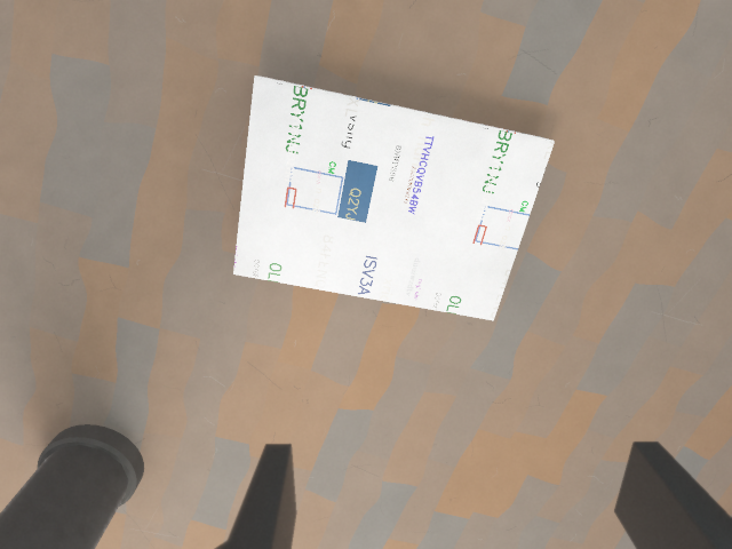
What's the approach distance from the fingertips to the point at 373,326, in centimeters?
28.4 cm or so.
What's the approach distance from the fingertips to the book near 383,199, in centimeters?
25.4 cm or so.
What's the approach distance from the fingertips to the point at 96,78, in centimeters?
28.4 cm or so.
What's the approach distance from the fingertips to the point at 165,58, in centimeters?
28.4 cm or so.
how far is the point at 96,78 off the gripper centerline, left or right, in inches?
Close to 8.0 in left.
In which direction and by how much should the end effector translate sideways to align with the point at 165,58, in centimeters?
15.4 cm left.
